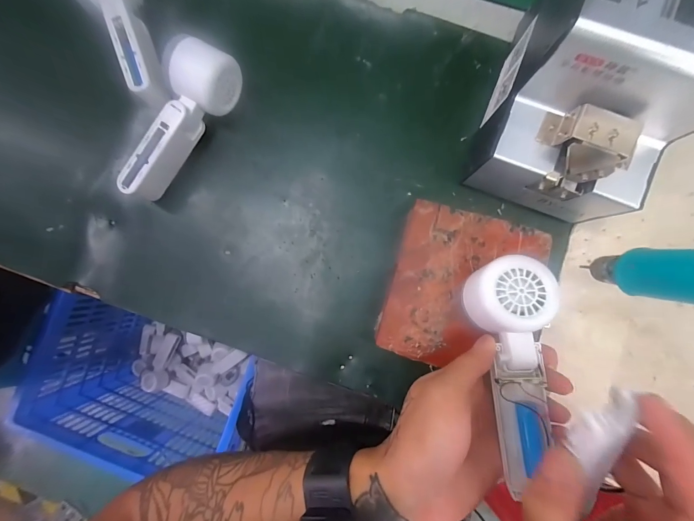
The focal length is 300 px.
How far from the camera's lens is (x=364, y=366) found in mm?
316

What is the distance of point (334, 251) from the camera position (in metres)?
0.33

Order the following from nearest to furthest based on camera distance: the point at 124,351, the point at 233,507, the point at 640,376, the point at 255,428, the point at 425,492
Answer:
the point at 425,492 < the point at 233,507 < the point at 640,376 < the point at 255,428 < the point at 124,351

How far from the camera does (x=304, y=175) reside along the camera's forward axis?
33.2cm

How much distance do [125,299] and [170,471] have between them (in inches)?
6.63

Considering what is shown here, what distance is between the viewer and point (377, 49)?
332 millimetres

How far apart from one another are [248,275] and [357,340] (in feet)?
0.44

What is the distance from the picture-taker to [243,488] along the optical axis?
9.23 inches

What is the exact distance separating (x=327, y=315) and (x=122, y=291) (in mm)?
213

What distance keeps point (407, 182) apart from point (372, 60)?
0.14m

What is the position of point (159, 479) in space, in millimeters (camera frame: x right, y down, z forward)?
(-157, 183, 255)

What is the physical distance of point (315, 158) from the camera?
13.15 inches

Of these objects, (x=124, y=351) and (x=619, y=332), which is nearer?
(x=619, y=332)

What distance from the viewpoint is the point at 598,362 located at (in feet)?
1.00

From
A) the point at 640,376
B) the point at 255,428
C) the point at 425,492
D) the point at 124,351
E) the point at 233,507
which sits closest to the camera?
the point at 425,492

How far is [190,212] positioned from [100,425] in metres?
0.64

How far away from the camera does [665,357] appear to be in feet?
0.99

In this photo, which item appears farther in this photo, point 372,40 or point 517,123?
point 372,40

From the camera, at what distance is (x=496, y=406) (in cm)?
23.5

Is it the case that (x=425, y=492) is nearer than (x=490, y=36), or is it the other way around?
(x=425, y=492)

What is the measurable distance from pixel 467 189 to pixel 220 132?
27.2cm

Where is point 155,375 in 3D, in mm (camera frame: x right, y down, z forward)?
(-523, 314, 831)

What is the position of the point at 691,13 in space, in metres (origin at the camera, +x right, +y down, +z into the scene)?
(0.249, -0.178, 0.220)
